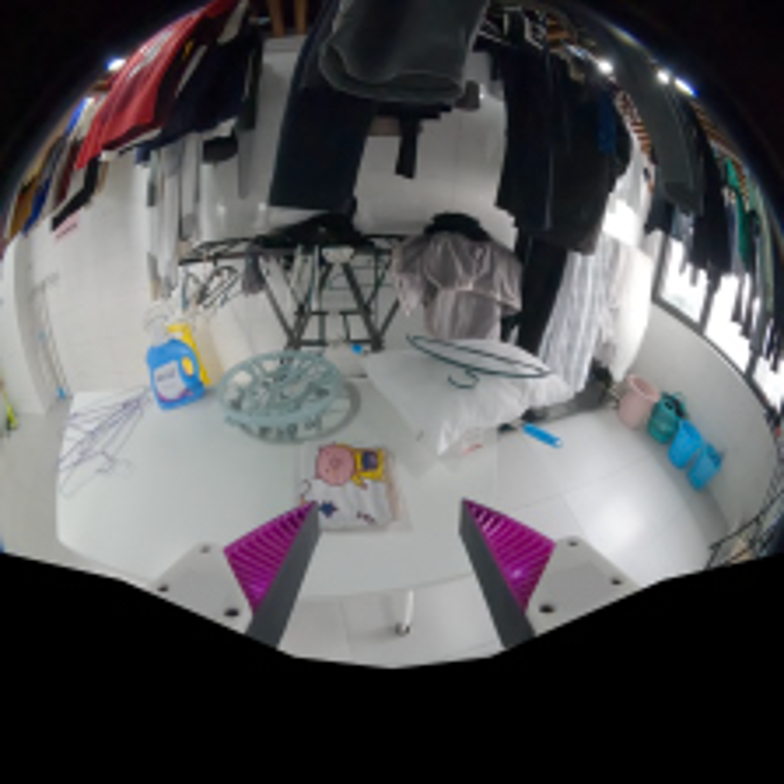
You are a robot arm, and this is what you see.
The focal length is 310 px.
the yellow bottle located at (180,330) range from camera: 136.7 cm.
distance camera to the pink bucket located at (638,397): 201.1 cm.
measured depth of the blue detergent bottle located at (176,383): 66.6 cm.
